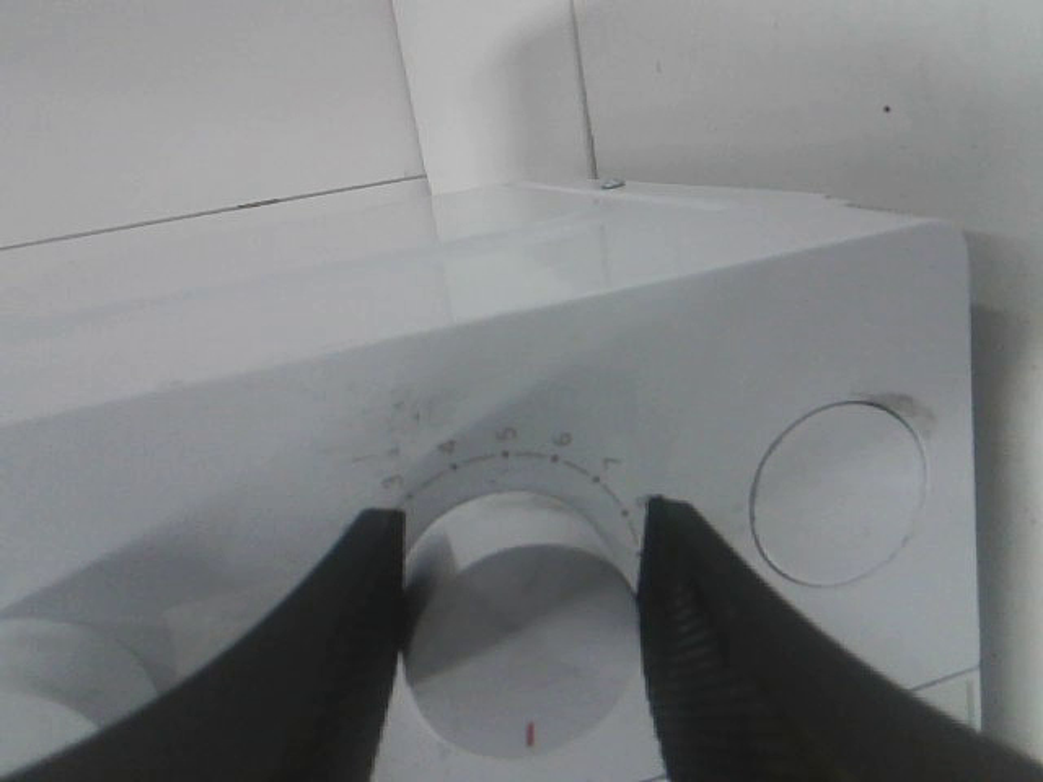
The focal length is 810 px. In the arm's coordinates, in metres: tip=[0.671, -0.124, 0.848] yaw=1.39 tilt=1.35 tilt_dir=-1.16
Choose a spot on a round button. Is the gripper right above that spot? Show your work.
Round button: at (838, 484)
Where the gripper would land: (522, 571)
Offset right in the picture ~ -0.006 m, ignoring height (the point only appears right of the landing spot because of the viewpoint)
Offset up in the picture ~ -0.015 m, ignoring height (the point only appears above the landing spot because of the viewpoint)
Picture right, in the arm's axes = (cos(yaw), sin(yaw)) = (cos(1.39), sin(1.39)) = (0.180, 0.984)
Picture up, in the arm's axes = (-sin(yaw), cos(yaw)) = (-0.984, 0.180)
Move = offset right * picture right + offset up * picture up = -0.006 * (0.180, 0.984) + (-0.015) * (-0.984, 0.180) = (0.014, -0.009) m
Goal = tip + move = (0.671, -0.124) + (0.014, -0.009) = (0.685, -0.133) m
Distance to move = sqrt(0.014**2 + (-0.009)**2) = 0.017 m
Lined up (within 0.02 m)? 0.017 < 0.02, so yes
